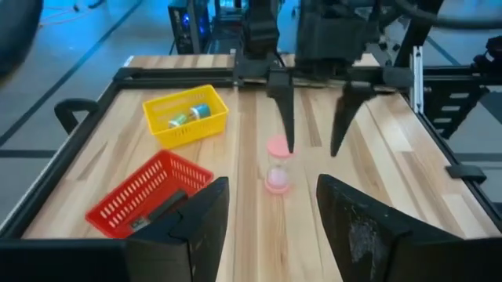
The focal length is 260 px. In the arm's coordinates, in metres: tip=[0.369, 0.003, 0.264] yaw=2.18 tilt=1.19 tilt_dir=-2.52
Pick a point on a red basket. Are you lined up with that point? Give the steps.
Red basket: at (168, 175)
Where the gripper would land, going straight down: below the image
Error right in the image: about -0.167 m
Error up in the image: about 0.229 m
Image right, in the arm's axes = (cos(yaw), sin(yaw)) = (cos(2.18), sin(2.18)) = (-0.572, 0.820)
Image up, in the arm's axes = (-sin(yaw), cos(yaw)) = (-0.820, -0.572)
Move = error right * image right + error up * image up = -0.167 * (-0.572, 0.820) + 0.229 * (-0.820, -0.572) = (-0.092, -0.268) m
Goal = tip + move = (0.369, 0.003) + (-0.092, -0.268) = (0.277, -0.265) m
Length of the move = sqrt((-0.092)^2 + (-0.268)^2) = 0.283 m
Lined up (within 0.02 m)? 0.283 >= 0.02, so no
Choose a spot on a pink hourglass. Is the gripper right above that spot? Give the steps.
Pink hourglass: at (278, 184)
Where the gripper would land, going straight down: below the image
Error right in the image: about 0.023 m
Error up in the image: about 0.200 m
Image right, in the arm's axes = (cos(yaw), sin(yaw)) = (cos(2.18), sin(2.18)) = (-0.572, 0.820)
Image up, in the arm's axes = (-sin(yaw), cos(yaw)) = (-0.820, -0.572)
Move = error right * image right + error up * image up = 0.023 * (-0.572, 0.820) + 0.200 * (-0.820, -0.572) = (-0.177, -0.096) m
Goal = tip + move = (0.369, 0.003) + (-0.177, -0.096) = (0.192, -0.093) m
Length of the move = sqrt((-0.177)^2 + (-0.096)^2) = 0.201 m
Lined up (within 0.02 m)? 0.201 >= 0.02, so no
